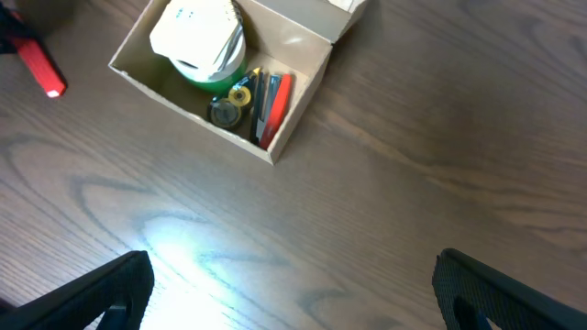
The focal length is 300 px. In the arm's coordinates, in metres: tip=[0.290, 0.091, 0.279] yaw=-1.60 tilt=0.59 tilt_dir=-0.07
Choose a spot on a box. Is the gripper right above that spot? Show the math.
Box: at (294, 27)
Spot straight below the gripper: (286, 226)
Gap right in the picture: about 0.007 m
Gap up in the picture: about 0.214 m
Picture right, in the arm's axes = (cos(yaw), sin(yaw)) = (cos(-1.60), sin(-1.60)) = (-0.029, -1.000)
Picture up, in the arm's axes = (-sin(yaw), cos(yaw)) = (1.000, -0.029)
Move = gap right * picture right + gap up * picture up = 0.007 * (-0.029, -1.000) + 0.214 * (1.000, -0.029) = (0.214, -0.013) m
Target = tip + move = (0.290, 0.091) + (0.214, -0.013) = (0.504, 0.078) m
Length of the move = sqrt(0.214^2 + (-0.013)^2) = 0.214 m
Lined up (within 0.02 m)? 0.214 >= 0.02, so no
